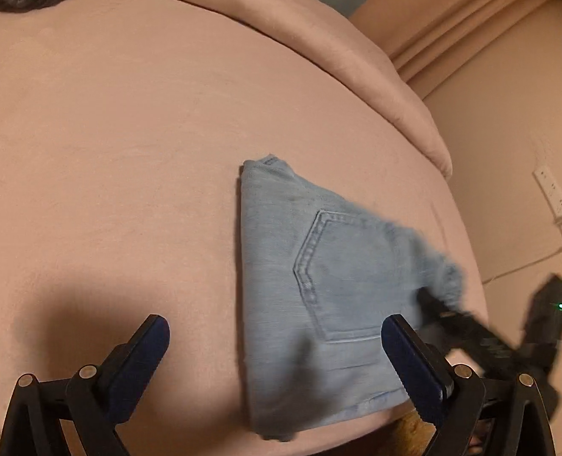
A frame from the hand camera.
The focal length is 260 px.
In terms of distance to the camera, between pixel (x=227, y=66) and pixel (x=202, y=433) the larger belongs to pixel (x=227, y=66).
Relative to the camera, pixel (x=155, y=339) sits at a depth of 0.09 meters.
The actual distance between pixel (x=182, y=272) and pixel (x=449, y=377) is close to 0.15 meters.
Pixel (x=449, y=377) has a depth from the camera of 0.06 meters.
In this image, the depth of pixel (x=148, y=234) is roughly 0.15 meters.
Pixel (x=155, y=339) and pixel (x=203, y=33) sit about 0.40 meters from each other.
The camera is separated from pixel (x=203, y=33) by 0.30 meters.
